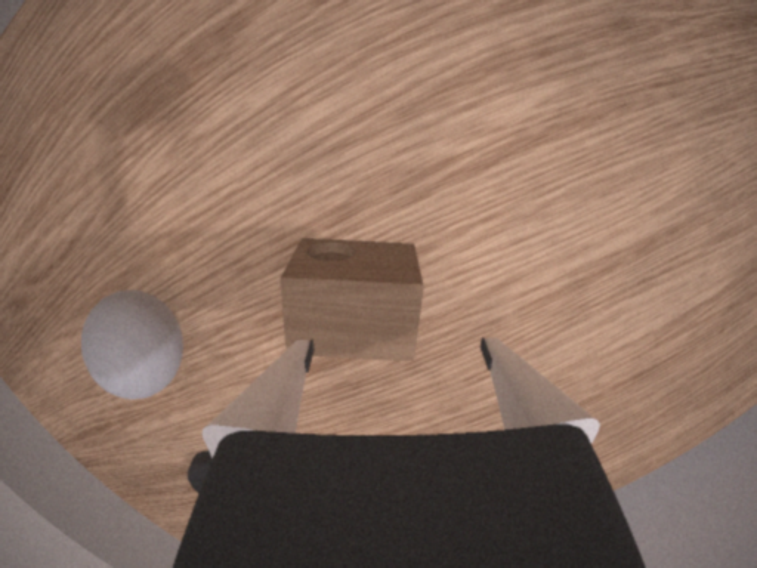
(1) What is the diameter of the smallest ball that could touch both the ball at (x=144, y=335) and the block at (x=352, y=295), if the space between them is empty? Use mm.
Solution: 80
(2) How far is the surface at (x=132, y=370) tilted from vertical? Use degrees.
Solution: 55
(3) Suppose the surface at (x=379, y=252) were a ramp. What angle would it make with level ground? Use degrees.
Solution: 90
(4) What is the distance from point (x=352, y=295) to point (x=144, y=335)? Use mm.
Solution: 127
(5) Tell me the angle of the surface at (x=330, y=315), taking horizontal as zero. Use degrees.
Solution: 0
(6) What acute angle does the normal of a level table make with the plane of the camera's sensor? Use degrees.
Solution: 63
